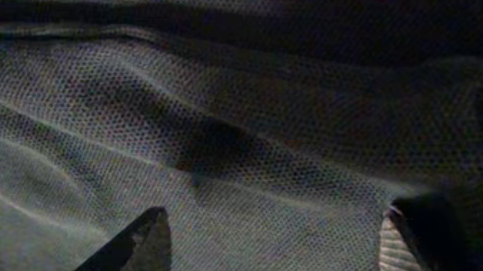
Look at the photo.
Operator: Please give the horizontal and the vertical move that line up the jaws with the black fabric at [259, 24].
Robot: left: 0.1 in, up: 1.7 in
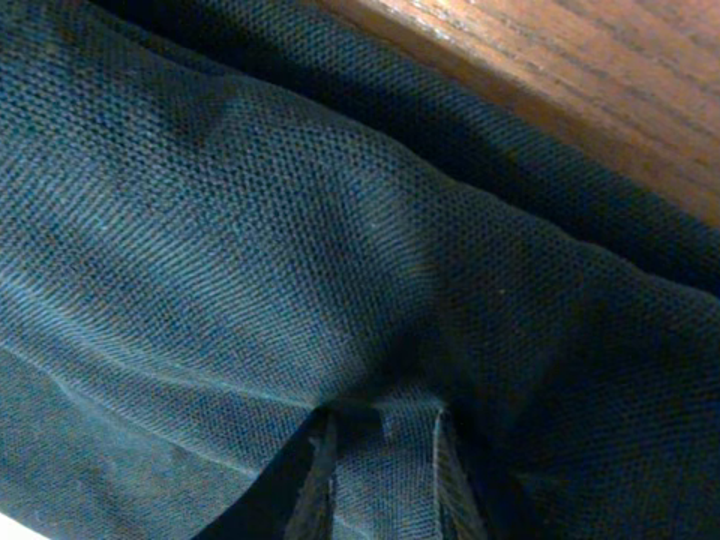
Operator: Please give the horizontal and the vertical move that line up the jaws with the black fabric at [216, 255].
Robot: left: 1.1 in, up: 1.6 in
